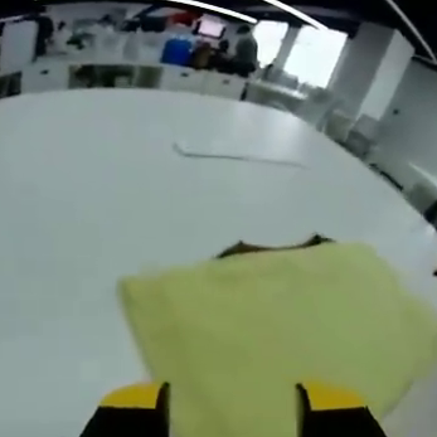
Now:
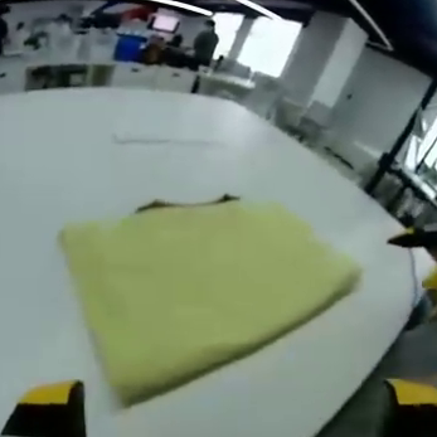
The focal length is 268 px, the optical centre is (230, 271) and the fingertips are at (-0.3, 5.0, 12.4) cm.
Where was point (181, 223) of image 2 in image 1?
[269, 273]
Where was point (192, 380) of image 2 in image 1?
out of view
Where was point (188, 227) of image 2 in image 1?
[276, 278]
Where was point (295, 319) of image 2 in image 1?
[390, 397]
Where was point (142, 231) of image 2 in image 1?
[228, 287]
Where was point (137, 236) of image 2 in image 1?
[223, 295]
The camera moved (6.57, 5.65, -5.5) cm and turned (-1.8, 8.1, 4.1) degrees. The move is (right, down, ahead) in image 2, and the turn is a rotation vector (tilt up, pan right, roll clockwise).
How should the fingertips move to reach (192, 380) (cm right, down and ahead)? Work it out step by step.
Same point in image 1: out of view, so can't triangulate
Estimated depth ≈ 20.5 cm
Right of the camera ≈ -3.2 cm
Down from the camera ≈ 8.9 cm
Offset = (right, down, depth) − fingertips = (-3.2, 8.9, 20.5) − (-0.3, 5.0, 12.4) = (-2.9, 3.9, 8.1) cm
Between the fingers? no
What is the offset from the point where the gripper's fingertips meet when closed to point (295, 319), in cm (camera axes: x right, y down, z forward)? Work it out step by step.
Same point in image 1: (390, 397)
Lens distortion: too large to triangulate
Estimated depth ≈ 28.8 cm
Right of the camera ≈ 7.2 cm
Down from the camera ≈ 5.2 cm
Offset = (right, down, depth) − fingertips = (7.2, 5.2, 28.8) − (-0.3, 5.0, 12.4) = (7.5, 0.2, 16.4) cm
Between the fingers? no
